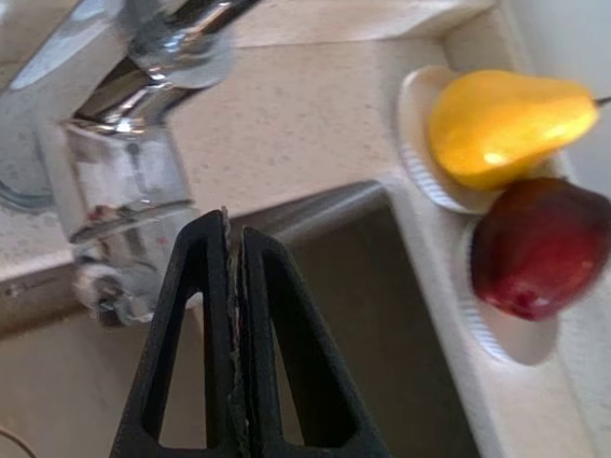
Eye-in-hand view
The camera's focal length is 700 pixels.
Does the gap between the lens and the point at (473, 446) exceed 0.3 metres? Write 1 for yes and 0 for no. 1
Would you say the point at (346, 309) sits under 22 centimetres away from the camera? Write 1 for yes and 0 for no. 0
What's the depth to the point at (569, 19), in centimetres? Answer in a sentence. Measured from the camera, the point at (569, 19) is 51.7 centimetres away.
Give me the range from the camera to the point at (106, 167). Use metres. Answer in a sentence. From the viewpoint of this photo, the point at (106, 167) is 0.226 metres away.
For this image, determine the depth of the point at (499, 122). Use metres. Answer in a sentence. Along the camera's viewing axis, the point at (499, 122) is 0.459 metres out.
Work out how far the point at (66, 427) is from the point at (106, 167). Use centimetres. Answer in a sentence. The point at (66, 427) and the point at (106, 167) are 33.0 centimetres apart.
